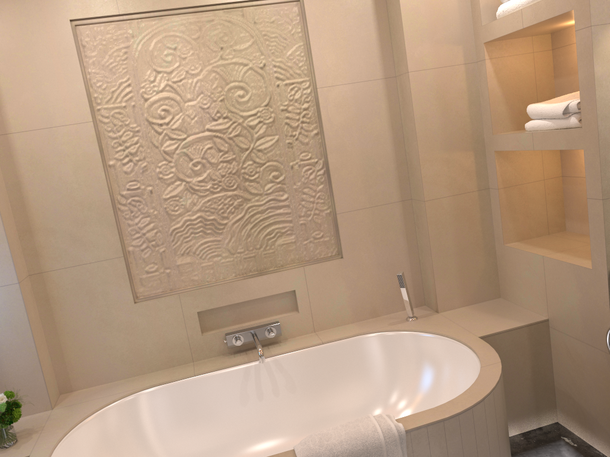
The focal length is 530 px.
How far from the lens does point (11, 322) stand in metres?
2.30

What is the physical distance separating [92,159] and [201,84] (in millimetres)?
617

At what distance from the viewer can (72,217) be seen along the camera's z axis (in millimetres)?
2440

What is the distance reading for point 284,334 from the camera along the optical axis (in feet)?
9.03

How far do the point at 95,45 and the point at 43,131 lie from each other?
45 cm

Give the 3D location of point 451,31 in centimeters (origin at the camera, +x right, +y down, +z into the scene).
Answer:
(72, -97, 259)

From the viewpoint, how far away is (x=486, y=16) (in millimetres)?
2536

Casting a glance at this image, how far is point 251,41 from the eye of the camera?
8.35 feet

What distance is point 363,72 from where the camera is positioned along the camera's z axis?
8.75 feet

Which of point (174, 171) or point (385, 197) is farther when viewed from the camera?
point (385, 197)

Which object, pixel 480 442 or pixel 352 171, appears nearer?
pixel 480 442

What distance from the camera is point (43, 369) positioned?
2368mm

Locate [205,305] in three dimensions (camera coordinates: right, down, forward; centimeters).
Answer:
(-50, 39, 264)

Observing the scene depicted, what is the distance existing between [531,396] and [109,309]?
2059 millimetres

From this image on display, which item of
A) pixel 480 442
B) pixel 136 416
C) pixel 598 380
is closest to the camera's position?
pixel 480 442

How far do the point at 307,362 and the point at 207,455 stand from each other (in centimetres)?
62

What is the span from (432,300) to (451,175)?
669mm

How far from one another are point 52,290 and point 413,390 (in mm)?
1779

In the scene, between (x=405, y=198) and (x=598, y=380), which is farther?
(x=405, y=198)

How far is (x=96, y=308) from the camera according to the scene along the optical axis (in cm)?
252

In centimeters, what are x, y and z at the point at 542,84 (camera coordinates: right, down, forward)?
(120, -73, 265)

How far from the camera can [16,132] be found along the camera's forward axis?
2.34 m

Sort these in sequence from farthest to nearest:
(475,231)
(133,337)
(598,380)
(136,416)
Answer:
(475,231), (133,337), (136,416), (598,380)
